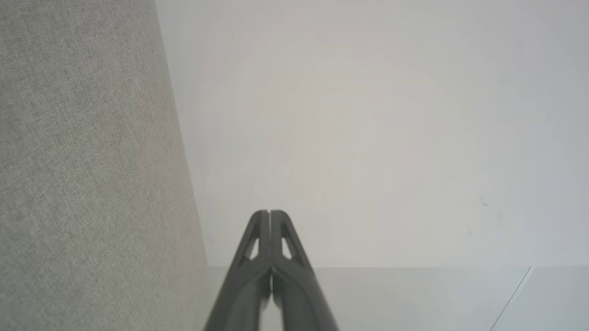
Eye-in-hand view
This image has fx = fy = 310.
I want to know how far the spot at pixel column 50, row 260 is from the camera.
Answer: 163 mm
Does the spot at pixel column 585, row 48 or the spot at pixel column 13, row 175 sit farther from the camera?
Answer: the spot at pixel column 585, row 48
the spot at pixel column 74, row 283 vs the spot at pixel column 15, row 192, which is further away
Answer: the spot at pixel column 74, row 283
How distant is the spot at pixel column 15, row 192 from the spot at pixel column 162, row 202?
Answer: 181 mm
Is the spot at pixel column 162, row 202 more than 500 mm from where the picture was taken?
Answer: no
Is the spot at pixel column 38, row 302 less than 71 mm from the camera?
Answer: no
